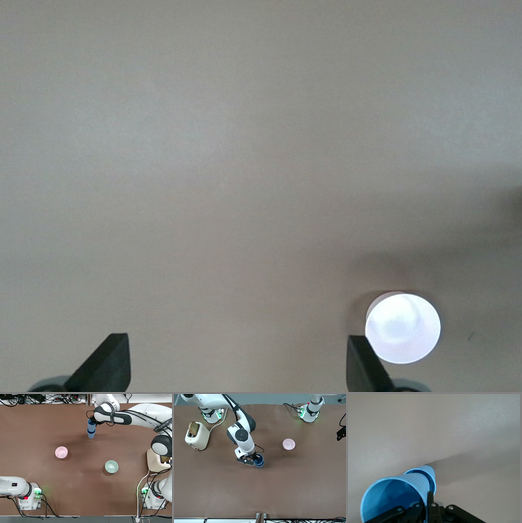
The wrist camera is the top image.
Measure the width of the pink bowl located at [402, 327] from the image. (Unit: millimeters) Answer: about 124 millimeters
